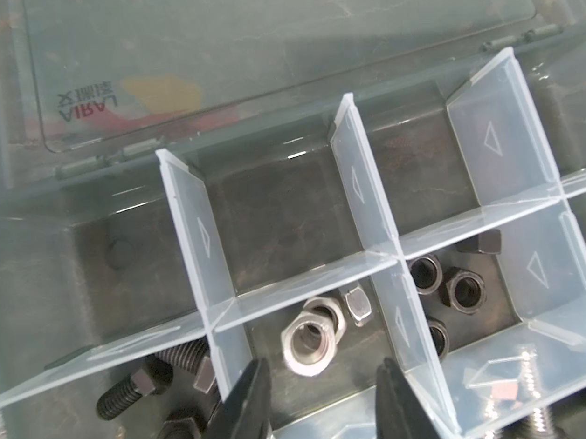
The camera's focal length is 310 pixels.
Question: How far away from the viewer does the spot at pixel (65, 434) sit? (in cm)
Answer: About 16.7cm from the camera.

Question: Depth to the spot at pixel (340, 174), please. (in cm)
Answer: Close to 16.9cm.

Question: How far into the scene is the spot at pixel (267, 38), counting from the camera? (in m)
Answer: Looks like 0.175m.

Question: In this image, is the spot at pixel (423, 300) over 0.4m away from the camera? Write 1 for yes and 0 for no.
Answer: 0

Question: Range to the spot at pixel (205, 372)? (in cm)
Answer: 14.4cm, roughly.

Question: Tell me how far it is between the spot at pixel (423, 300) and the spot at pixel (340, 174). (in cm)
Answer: Around 8.0cm.

